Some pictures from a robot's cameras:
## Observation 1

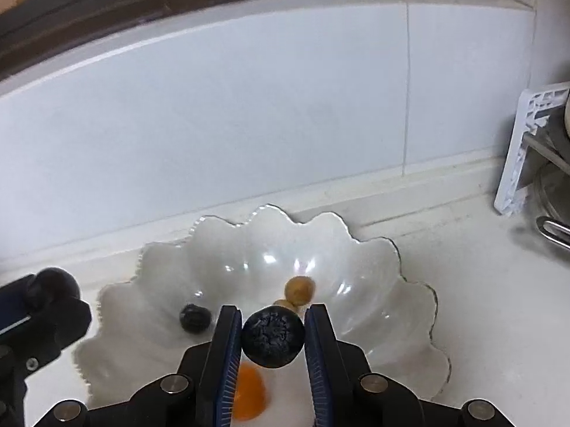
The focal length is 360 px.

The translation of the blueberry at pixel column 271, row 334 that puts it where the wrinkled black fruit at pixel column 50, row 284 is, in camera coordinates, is 9.4 cm to the left, 1.0 cm up and 1.5 cm forward.
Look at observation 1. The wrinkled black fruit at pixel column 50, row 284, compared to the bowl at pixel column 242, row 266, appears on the left side in the image.
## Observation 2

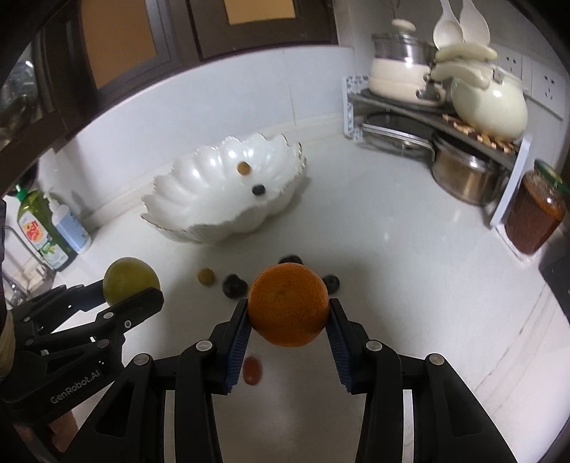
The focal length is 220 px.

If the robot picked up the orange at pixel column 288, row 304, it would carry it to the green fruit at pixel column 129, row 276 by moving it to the left in the frame.
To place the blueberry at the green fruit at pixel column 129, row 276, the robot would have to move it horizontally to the left in the image.
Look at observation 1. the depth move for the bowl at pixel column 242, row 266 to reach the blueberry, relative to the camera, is closer
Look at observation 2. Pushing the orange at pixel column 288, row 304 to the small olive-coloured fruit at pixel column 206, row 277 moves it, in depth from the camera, farther
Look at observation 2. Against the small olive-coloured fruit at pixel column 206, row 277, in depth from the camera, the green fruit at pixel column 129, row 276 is closer.
